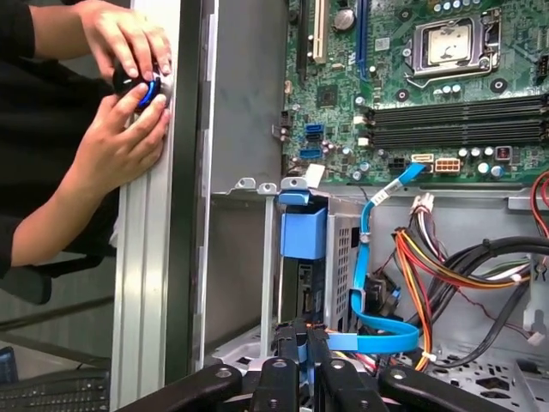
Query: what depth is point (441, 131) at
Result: Estimated at 293 mm.
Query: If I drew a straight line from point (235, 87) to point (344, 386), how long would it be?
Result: 255 mm or so.
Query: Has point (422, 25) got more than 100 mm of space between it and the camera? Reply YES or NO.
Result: YES
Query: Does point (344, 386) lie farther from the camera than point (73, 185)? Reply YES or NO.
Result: NO
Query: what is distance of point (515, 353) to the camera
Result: 281 mm.
